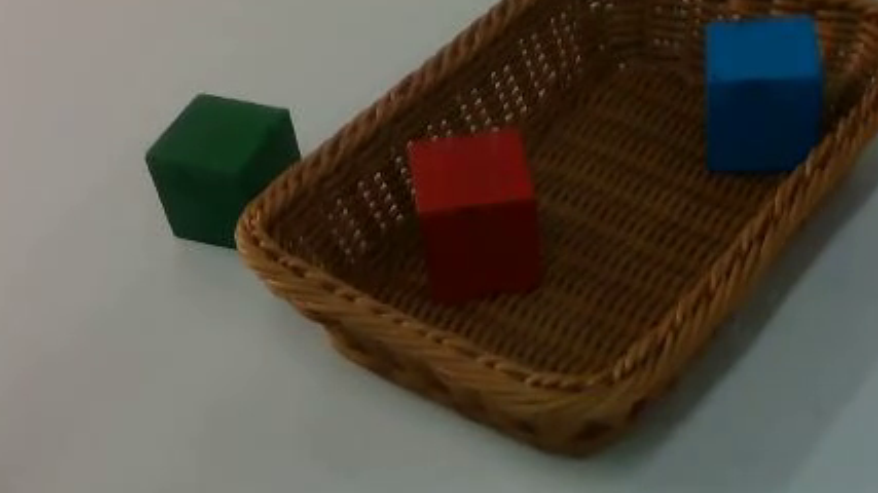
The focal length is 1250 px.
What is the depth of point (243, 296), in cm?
57.4
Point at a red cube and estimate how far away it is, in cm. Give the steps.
Location: (473, 190)
Opposite edges: (464, 137), (491, 293)
Size in the image = sqrt((491 - 464)^2 + (293 - 137)^2) = 158 px
True size: about 6.7 cm
Distance = focal length * true size / size in the image = 1250 * 6.7 / 158 = 53.0 cm
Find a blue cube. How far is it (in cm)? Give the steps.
Location: (761, 62)
Opposite edges: (764, 19), (764, 171)
Size in the image = 171 - 19 = 152 px
True size: about 6.8 cm
Distance = focal length * true size / size in the image = 1250 * 6.8 / 152 = 55.9 cm
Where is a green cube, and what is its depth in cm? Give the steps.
Location: (223, 148)
Opposite edges: (171, 224), (259, 105)
Size in the image = sqrt((259 - 171)^2 + (224 - 105)^2) = 148 px
True size: about 7.0 cm
Distance = focal length * true size / size in the image = 1250 * 7.0 / 148 = 59.1 cm
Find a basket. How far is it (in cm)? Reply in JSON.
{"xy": [589, 60], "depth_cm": 64.9}
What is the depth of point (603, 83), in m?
0.651
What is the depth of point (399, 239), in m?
0.573
